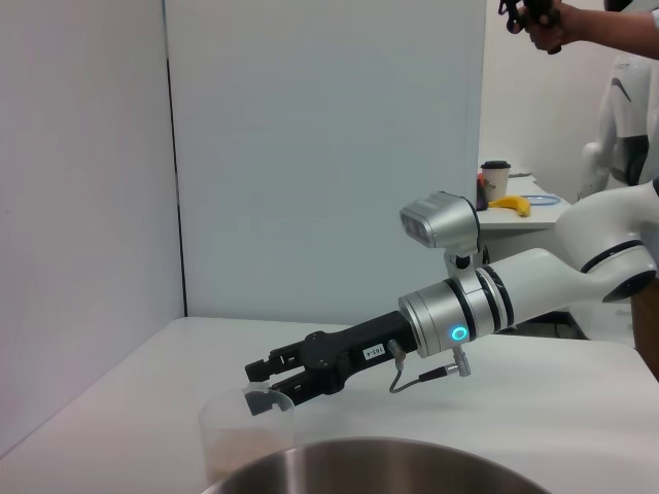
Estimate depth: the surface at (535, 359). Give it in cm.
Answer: 72.9cm
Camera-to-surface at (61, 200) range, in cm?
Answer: 62.2cm
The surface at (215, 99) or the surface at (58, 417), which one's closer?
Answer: the surface at (58, 417)
